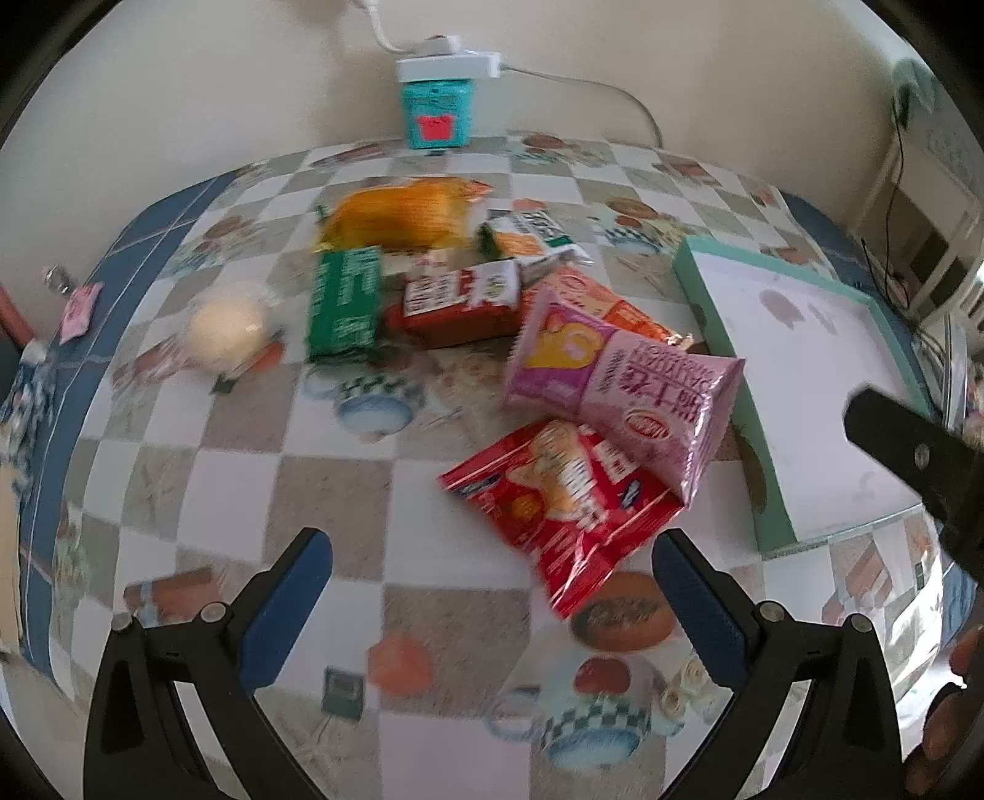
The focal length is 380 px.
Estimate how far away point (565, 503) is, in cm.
14.0
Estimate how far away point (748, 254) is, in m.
0.246
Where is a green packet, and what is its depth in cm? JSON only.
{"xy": [343, 315], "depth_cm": 20.0}
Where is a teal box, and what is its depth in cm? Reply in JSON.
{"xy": [435, 106], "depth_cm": 31.2}
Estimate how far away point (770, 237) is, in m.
0.314
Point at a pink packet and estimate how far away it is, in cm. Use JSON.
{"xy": [661, 401], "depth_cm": 13.8}
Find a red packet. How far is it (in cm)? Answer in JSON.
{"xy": [558, 490], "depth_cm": 14.2}
